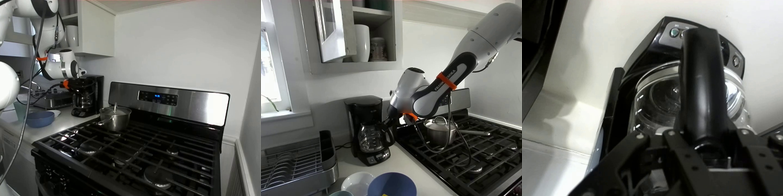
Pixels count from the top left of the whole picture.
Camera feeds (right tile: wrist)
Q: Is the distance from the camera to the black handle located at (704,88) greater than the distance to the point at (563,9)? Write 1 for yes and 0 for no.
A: 0
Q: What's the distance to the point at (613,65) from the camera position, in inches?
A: The point at (613,65) sits about 13.4in away.
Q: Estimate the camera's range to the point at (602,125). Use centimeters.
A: That's 27.1cm.
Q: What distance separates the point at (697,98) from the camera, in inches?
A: Looks like 5.5in.
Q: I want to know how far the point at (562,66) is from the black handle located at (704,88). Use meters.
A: Around 0.280m, point to point.
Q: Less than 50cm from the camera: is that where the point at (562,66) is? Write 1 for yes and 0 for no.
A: 1
